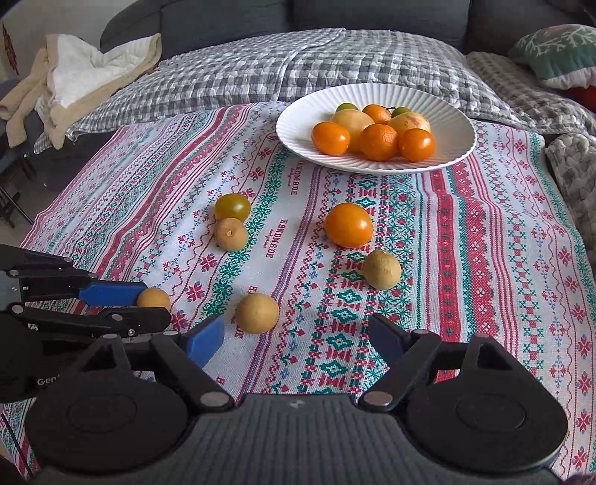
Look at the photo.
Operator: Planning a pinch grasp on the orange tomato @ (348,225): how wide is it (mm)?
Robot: 37 mm
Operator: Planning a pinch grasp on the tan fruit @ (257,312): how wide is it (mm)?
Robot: 28 mm
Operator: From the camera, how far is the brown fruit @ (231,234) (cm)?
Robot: 21.5 cm
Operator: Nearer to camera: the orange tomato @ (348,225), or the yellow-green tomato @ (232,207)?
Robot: the orange tomato
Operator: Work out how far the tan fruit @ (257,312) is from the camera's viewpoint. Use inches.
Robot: 6.5 in
